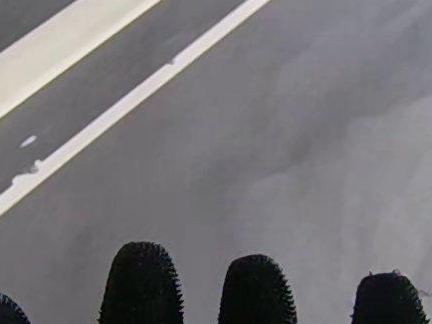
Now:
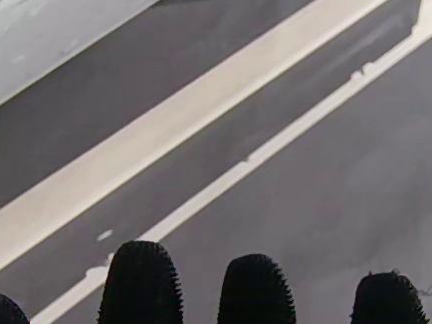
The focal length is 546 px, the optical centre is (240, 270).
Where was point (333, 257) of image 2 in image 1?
[263, 162]
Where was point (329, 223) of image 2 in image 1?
[258, 128]
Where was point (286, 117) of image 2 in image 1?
[210, 17]
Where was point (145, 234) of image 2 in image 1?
[72, 139]
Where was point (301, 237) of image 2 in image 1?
[230, 142]
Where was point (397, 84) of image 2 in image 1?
out of view
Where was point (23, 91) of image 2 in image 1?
out of view
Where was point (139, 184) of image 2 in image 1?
[62, 87]
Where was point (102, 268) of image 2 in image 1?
[29, 175]
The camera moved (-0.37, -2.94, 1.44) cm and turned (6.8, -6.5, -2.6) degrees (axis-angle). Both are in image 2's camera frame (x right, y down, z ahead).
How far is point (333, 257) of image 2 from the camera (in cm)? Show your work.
Match in image 1: (263, 162)
Lens distortion: small
With the camera's turn undone = (263, 162) rotated by (-6.8, 6.5, 2.6) degrees = (328, 230)
Parallax in y = 230 − 257 = -27 px
Pixels from centre = 230 − 270 = -40 px
Depth = (focal length × move down − pixels from centre × move ahead) ÷ parallax = (546 × (-2.94) − (-40) × 1.44) ÷ (-27) = (-1605.24 − (-57.6)) ÷ (-27) = -1547.64 ÷ (-27) = 57.3 cm
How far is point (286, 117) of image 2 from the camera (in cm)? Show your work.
Match in image 1: (210, 17)
Lens distortion: small
With the camera's turn undone = (210, 17) rotated by (-6.8, 6.5, 2.6) degrees = (282, 92)
Parallax in y = 92 − 117 = -25 px
Pixels from centre = 92 − 270 = -178 px
Depth = (focal length × move down − pixels from centre × move ahead) ÷ parallax = (546 × (-2.94) − (-178) × 1.44) ÷ (-25) = (-1605.24 − (-256.32)) ÷ (-25) = -1348.92 ÷ (-25) = 54.0 cm
